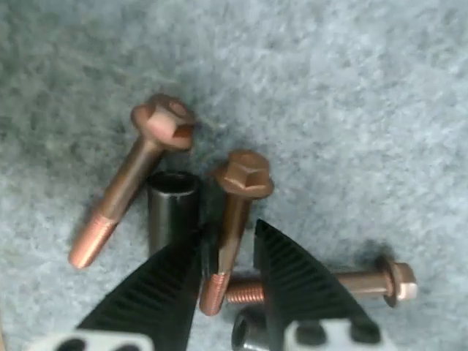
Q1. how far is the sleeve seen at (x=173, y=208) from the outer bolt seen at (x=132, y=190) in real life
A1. 1.6 cm

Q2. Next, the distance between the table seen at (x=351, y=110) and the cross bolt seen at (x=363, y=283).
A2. 6.9 cm

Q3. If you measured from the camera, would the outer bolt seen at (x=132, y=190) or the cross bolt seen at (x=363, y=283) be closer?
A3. The outer bolt

